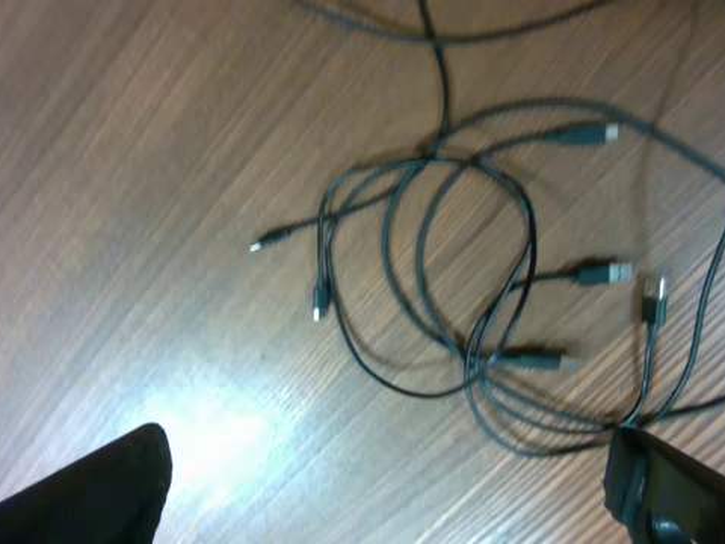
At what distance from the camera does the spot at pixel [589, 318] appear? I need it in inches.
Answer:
about 12 inches
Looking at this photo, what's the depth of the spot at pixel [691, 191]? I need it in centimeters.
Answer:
about 27 centimeters
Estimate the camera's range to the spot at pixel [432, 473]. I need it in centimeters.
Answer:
about 33 centimeters
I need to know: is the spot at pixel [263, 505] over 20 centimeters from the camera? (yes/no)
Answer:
yes
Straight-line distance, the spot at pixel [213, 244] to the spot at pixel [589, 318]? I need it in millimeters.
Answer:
about 255 millimeters
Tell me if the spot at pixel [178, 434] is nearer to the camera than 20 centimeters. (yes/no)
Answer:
no
